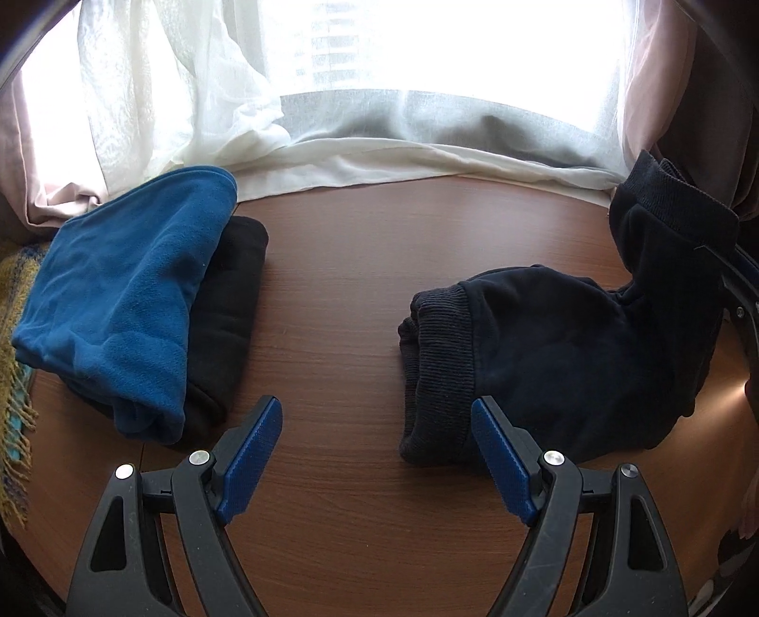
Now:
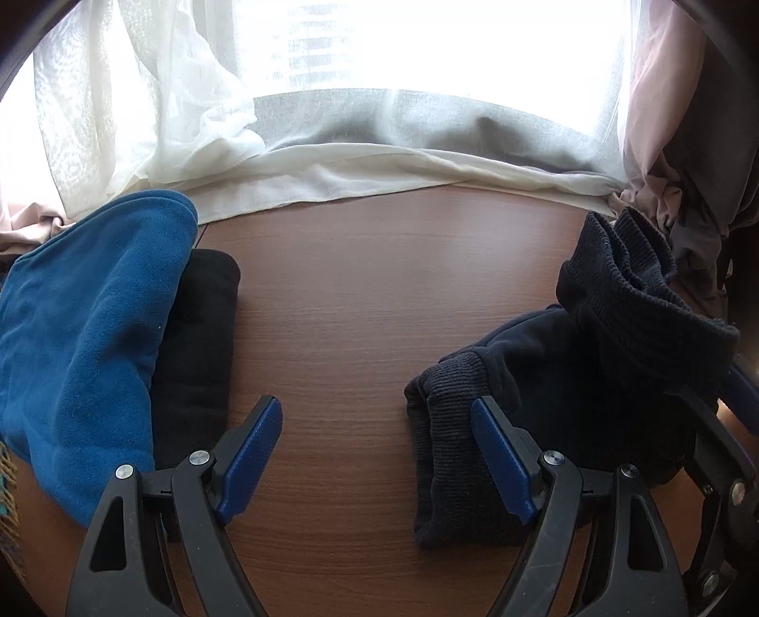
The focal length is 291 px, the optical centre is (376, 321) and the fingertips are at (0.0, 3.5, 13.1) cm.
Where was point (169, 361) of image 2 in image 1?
[207, 295]
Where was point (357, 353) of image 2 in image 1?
[363, 303]
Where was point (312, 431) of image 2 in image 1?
[318, 360]
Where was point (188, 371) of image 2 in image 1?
[223, 304]
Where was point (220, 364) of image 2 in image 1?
[248, 303]
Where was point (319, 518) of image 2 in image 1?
[316, 434]
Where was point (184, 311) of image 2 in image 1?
[222, 261]
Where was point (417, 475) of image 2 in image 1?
[405, 401]
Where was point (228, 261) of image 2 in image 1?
[259, 227]
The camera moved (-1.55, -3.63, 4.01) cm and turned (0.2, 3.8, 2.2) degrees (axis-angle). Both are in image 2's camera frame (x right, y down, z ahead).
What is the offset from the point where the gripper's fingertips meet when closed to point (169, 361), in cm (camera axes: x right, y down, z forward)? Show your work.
Match in image 1: (207, 295)
Lens distortion: too large to triangulate
Depth by eye ≈ 13.7 cm
Right of the camera ≈ -12.0 cm
Down from the camera ≈ 2.4 cm
Offset = (right, down, depth) - fingertips = (-12.0, 2.4, 13.7) - (0.0, 3.5, 13.1) = (-12.0, -1.1, 0.6) cm
Between the fingers? no
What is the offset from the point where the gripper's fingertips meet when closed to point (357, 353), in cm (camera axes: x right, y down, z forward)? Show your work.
Match in image 1: (363, 303)
Lens distortion: small
Corrected for the turn = (363, 303) rotated by (-0.2, -3.8, -2.2) degrees = (343, 305)
Parallax in y = 305 - 353 = -48 px
Pixels from centre = 305 - 321 = -16 px
Depth = (focal length · move down - pixels from centre · move ahead) / parallax = (291 · (-3.63) - (-16) · 4.01) / (-48) = (-1056.33 - (-64.16)) / (-48) = -992.17 / (-48) = 20.7 cm
Right of the camera = (x - centre x) · depth / focal length = (357 - 376) · 20.7 / 291 = -1.4 cm
Down from the camera = (y - centre y) · depth / focal length = (353 - 321) · 20.7 / 291 = 2.3 cm
Offset = (right, down, depth) - fingertips = (-1.4, 2.3, 20.7) - (0.0, 3.5, 13.1) = (-1.4, -1.2, 7.6) cm
Between the fingers? no
